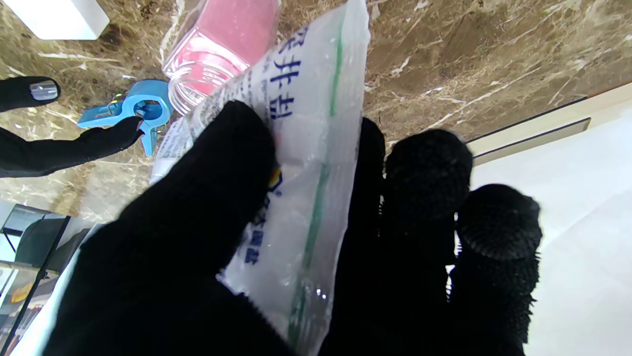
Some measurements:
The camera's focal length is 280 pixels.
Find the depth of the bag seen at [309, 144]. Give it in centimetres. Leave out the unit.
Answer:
8.1
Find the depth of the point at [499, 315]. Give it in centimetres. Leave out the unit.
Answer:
8.8
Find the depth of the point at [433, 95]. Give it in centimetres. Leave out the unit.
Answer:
36.4
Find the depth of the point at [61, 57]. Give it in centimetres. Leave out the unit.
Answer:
31.8
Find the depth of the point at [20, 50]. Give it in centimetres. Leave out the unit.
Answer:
31.1
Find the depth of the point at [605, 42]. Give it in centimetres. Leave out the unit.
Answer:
29.0
